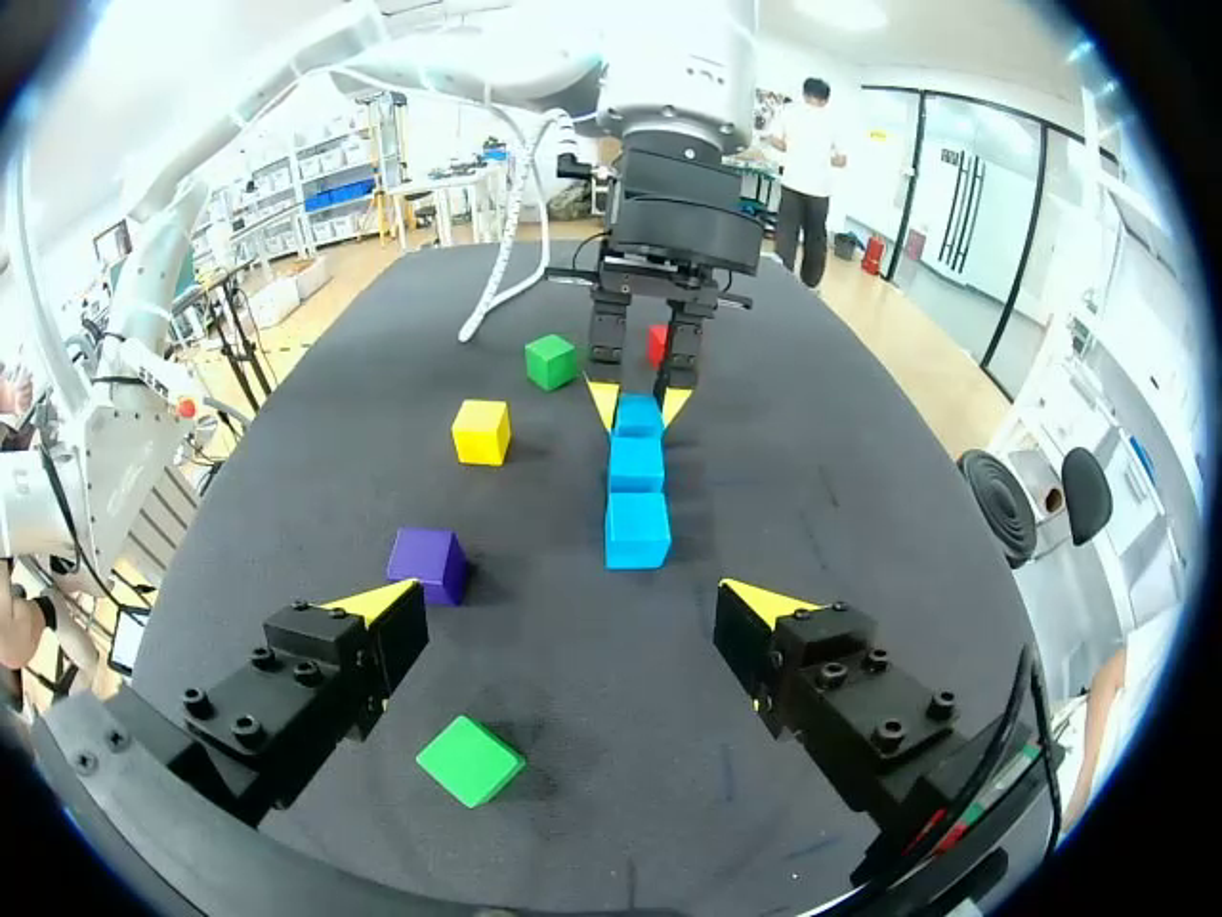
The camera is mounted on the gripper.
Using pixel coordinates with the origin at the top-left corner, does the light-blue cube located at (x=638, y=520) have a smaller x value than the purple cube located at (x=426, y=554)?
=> no
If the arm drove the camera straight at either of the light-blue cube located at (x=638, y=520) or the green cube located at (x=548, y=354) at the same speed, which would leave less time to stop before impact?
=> the light-blue cube
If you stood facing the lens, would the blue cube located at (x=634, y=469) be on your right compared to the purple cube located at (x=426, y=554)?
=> no
